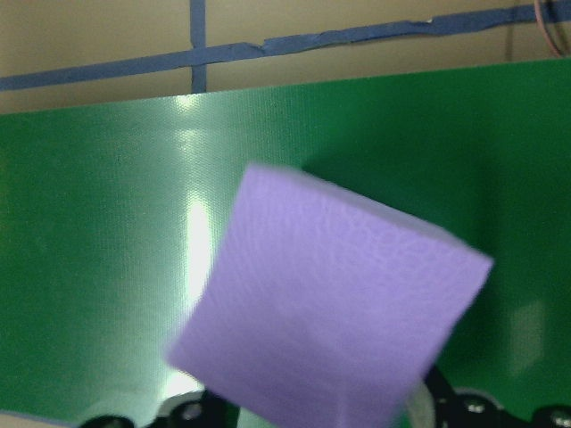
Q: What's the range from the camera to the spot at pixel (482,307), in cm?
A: About 14.6 centimeters.
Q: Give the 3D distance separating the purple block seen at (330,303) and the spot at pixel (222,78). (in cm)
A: About 16.3 centimeters.
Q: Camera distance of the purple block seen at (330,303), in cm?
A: About 12.8 centimeters.
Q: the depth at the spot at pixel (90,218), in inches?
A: About 7.4 inches.
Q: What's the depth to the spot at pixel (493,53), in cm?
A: About 19.8 centimeters.
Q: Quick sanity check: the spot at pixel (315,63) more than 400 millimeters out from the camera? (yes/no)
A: No.
